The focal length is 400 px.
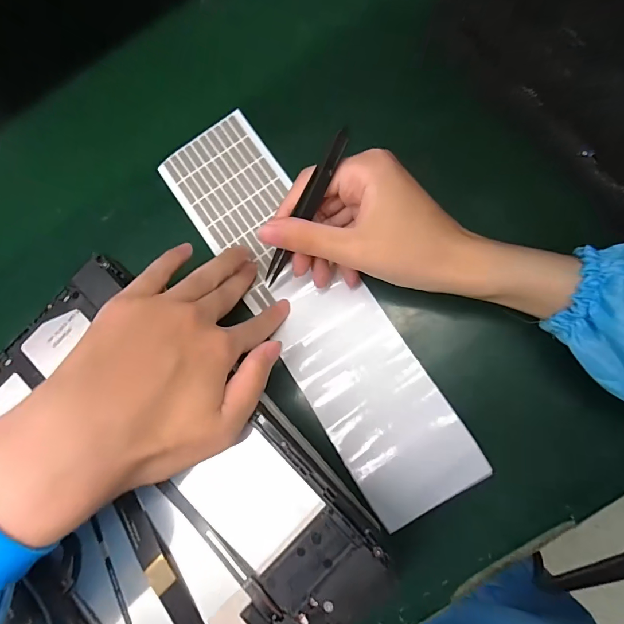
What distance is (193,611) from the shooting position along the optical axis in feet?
0.687

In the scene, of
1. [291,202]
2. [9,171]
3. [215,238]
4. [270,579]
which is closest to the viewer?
[270,579]

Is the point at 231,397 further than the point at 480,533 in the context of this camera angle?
No

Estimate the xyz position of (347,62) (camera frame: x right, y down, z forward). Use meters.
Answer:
(0.031, -0.213, 0.338)

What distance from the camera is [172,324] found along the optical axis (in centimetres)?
20.4

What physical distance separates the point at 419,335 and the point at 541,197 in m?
0.132

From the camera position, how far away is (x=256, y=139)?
1.046 feet

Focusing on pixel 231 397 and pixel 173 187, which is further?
pixel 173 187

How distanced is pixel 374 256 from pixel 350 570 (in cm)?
16.8

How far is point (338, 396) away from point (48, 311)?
0.192 metres

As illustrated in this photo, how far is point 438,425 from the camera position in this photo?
0.867 feet

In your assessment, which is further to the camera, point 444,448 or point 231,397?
point 444,448

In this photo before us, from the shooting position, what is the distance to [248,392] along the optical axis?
210 millimetres

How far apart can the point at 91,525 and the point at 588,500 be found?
1.006 ft

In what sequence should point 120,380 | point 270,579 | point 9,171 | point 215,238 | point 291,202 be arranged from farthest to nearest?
point 9,171
point 215,238
point 291,202
point 270,579
point 120,380

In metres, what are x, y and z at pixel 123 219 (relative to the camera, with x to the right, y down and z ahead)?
(-0.188, -0.093, 0.395)

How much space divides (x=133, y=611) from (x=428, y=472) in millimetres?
189

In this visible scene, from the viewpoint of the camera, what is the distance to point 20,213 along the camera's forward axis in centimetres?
36.6

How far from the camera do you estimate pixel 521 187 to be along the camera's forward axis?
0.293 metres

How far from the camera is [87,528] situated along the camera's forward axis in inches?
8.70

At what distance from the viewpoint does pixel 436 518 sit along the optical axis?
265 mm

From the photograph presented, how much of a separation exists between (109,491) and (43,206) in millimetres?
318

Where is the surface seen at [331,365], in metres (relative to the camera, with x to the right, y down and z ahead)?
(0.014, 0.039, 0.288)
